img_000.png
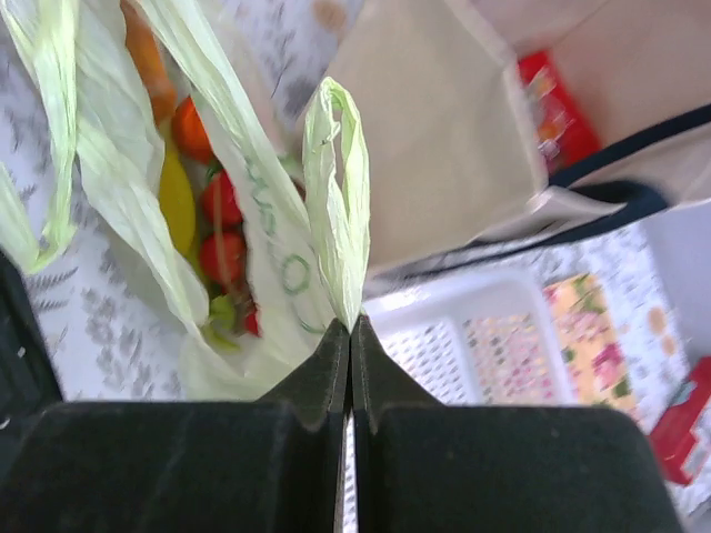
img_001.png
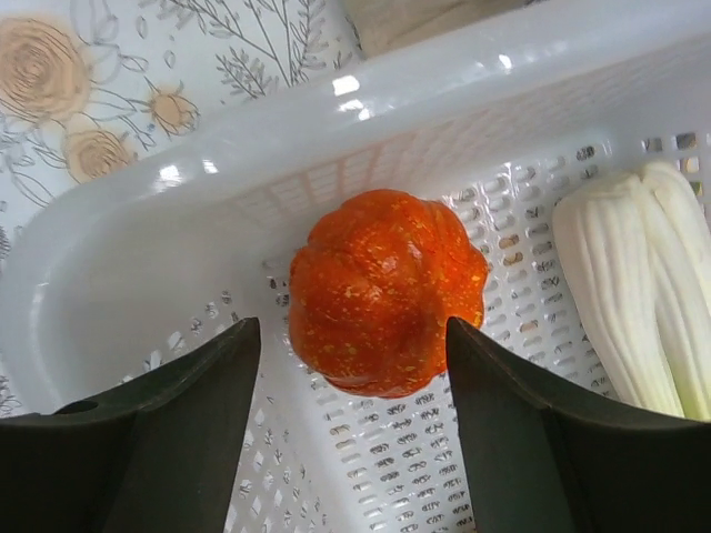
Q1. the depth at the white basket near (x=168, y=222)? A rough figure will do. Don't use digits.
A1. Eleven centimetres.

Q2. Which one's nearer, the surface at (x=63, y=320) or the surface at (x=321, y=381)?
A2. The surface at (x=63, y=320).

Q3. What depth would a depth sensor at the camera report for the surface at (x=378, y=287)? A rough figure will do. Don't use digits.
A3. Fifteen centimetres.

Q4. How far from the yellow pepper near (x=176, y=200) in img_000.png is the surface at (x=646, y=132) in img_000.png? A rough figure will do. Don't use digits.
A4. Thirty-seven centimetres.

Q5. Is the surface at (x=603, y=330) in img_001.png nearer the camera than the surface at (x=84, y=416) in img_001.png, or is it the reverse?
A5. The surface at (x=84, y=416) in img_001.png.

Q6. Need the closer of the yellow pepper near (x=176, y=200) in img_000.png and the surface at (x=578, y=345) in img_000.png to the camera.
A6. The yellow pepper near (x=176, y=200) in img_000.png.

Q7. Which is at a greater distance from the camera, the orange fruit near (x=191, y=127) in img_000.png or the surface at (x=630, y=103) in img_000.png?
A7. The surface at (x=630, y=103) in img_000.png.

